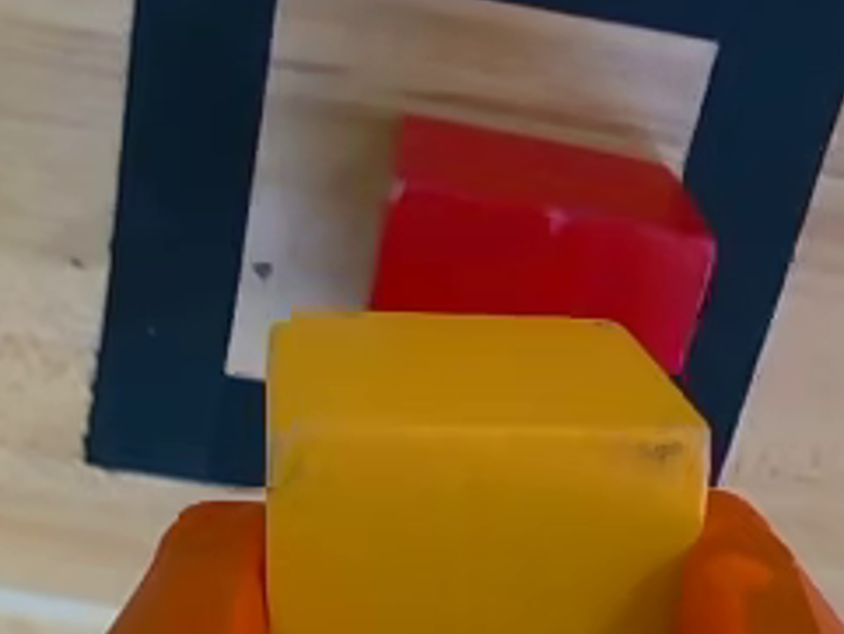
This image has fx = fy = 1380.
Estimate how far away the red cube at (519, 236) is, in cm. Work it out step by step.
Actual span ≈ 4.0 cm
Edges: (387, 206), (708, 279)
Apparent span = √((708 − 387)² + (279 − 206)²) = 329 px
Distance from the camera = focal length × actual span ÷ apparent span = 1380 × 4.0 ÷ 329 = 16.8 cm
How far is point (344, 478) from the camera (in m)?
0.122
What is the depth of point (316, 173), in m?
0.203
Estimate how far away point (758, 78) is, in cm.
19.6
